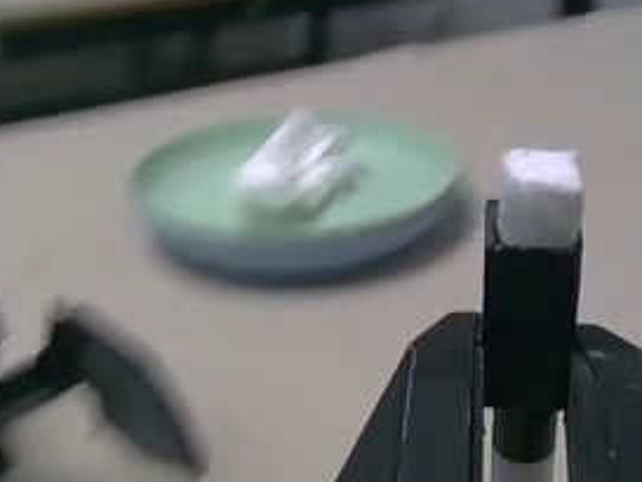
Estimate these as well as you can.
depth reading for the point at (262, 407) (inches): 15.0
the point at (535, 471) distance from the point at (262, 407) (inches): 10.5
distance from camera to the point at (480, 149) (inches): 24.6
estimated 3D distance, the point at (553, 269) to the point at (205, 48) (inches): 48.7
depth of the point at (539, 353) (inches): 4.5
